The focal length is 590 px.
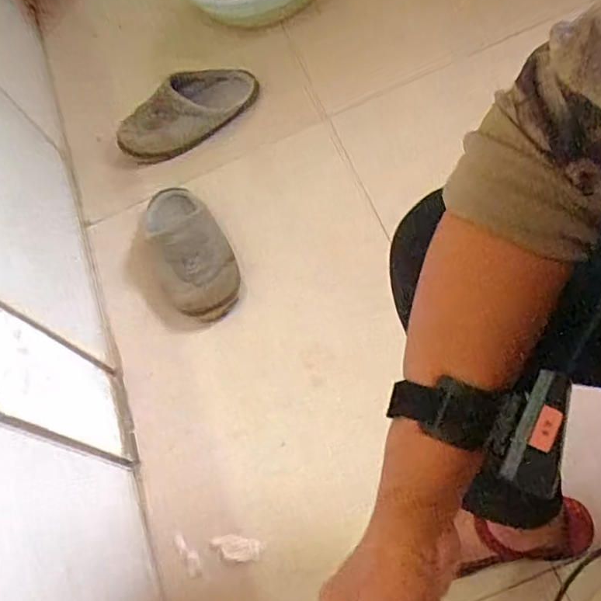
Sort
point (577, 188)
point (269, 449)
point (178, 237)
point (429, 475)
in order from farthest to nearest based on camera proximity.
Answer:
1. point (178, 237)
2. point (269, 449)
3. point (429, 475)
4. point (577, 188)

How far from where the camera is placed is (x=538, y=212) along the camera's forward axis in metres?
0.291

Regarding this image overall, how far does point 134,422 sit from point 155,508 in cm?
12.9

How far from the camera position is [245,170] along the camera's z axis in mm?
1045

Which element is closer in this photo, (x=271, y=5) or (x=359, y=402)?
(x=359, y=402)

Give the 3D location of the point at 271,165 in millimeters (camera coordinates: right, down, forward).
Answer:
(-47, -231, 1046)

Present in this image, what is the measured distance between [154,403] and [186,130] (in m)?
0.488

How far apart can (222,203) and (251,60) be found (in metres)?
0.516

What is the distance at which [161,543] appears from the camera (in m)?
0.800

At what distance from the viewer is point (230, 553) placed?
0.761 m

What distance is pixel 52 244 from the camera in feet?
3.844

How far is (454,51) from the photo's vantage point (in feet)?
3.463

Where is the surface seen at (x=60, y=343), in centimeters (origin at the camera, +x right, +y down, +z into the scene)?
(-30.9, 5.8, 80.5)

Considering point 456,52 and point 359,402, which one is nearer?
point 359,402

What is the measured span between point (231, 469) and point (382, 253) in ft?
1.300

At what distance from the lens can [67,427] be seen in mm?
741

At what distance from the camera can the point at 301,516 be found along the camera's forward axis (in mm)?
767

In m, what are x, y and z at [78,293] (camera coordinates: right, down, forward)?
(-0.441, -0.010, 1.242)

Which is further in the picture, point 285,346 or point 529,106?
point 285,346

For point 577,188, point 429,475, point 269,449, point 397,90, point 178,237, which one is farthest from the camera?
point 397,90

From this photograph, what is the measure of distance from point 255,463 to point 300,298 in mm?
257

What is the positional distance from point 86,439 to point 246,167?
51.9 centimetres

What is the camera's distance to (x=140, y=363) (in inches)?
36.54
